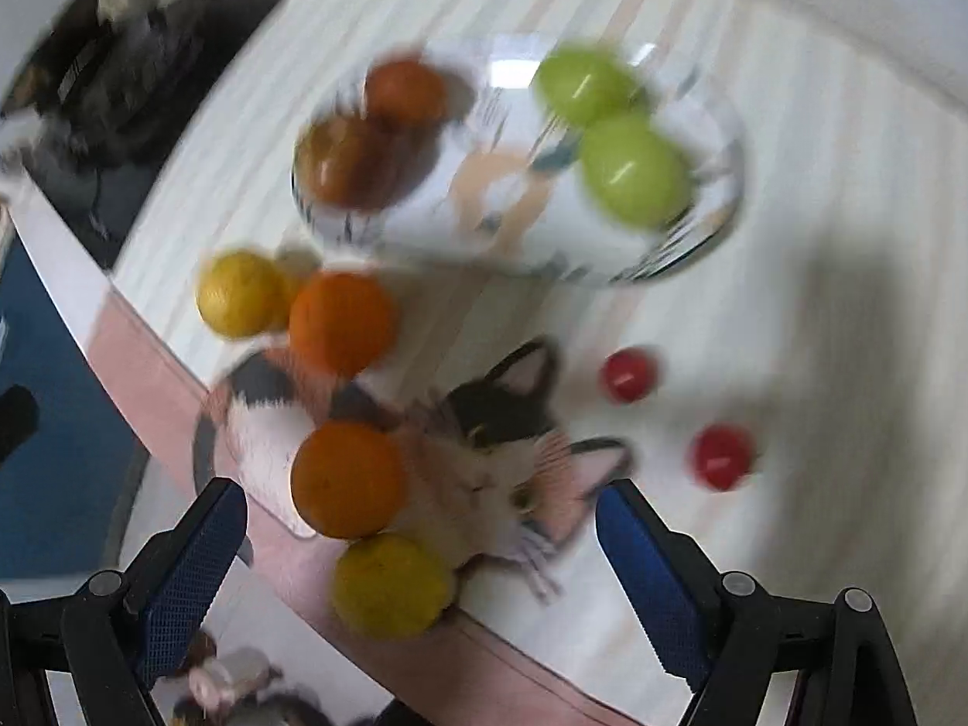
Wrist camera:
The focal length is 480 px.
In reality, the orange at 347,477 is 60 mm wide.
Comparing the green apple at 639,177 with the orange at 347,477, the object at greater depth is the orange.
